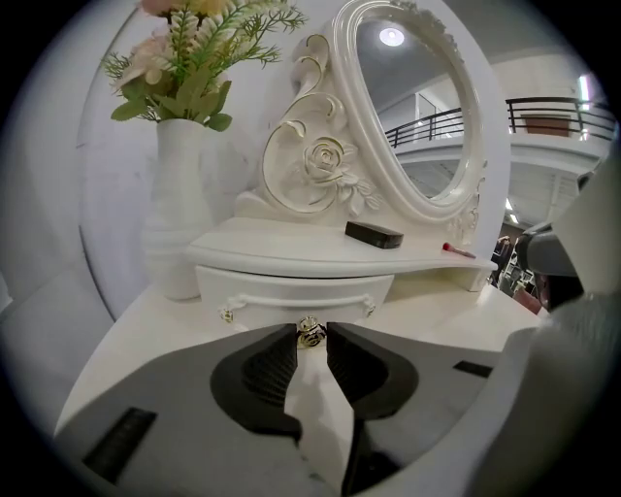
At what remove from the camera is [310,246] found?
131mm

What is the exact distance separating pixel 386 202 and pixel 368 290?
195mm

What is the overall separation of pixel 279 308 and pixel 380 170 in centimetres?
24.4

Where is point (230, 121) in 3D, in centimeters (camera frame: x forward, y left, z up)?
(13.7, 10.0, 16.0)

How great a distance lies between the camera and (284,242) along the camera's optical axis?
129mm

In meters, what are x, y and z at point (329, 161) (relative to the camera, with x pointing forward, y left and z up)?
(0.180, -0.026, 0.117)

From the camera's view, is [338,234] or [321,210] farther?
[321,210]

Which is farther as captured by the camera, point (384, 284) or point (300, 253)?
point (384, 284)

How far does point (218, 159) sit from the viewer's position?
0.157 meters

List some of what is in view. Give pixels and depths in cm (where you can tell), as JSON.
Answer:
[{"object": "small gold knob", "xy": [311, 332]}, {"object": "small white drawer", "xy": [290, 295], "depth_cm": 10.7}]

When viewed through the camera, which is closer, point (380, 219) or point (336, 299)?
point (336, 299)

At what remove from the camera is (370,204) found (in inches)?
9.50

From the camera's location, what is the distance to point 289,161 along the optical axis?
7.29 inches

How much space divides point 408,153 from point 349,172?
4223mm

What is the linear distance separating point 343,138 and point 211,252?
0.230m

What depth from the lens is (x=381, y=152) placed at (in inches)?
7.76

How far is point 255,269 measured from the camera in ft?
0.304

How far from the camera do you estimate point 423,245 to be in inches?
9.56
